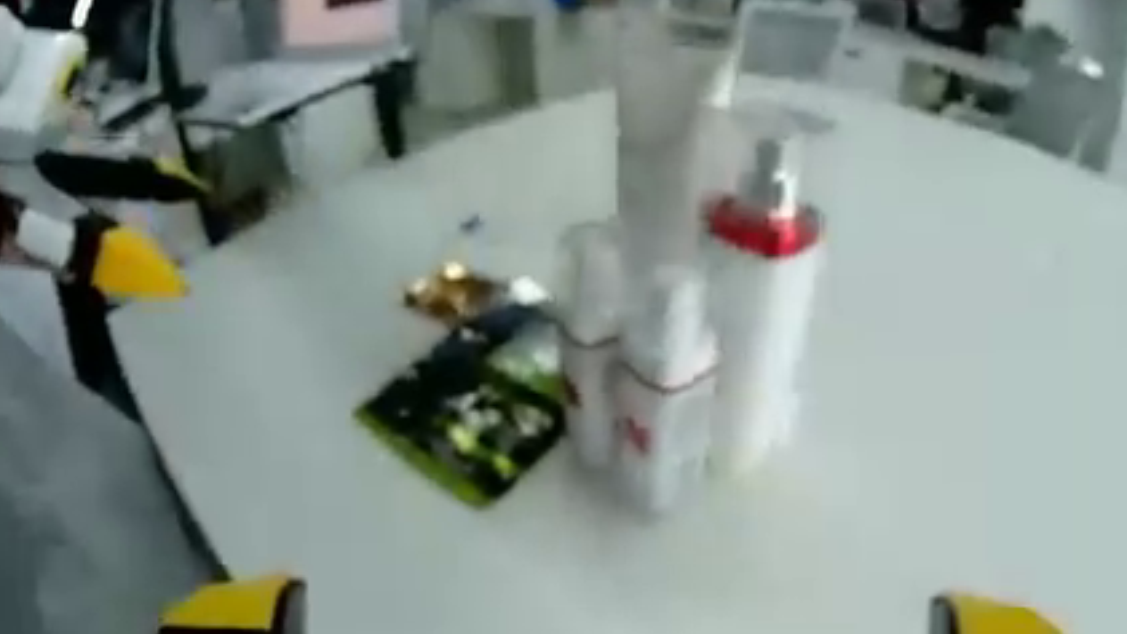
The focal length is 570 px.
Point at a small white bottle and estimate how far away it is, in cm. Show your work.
Pixel: (667, 354)
Opposite edges: (616, 385), (712, 392)
Span in the image = sqrt((712 - 616)**2 + (392 - 385)**2) = 96 px
Physical span ~ 3.6 cm
Depth = focal length * physical span / span in the image = 570 * 3.6 / 96 = 21.4 cm
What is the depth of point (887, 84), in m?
1.95
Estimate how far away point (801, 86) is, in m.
1.01
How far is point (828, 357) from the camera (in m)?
0.33
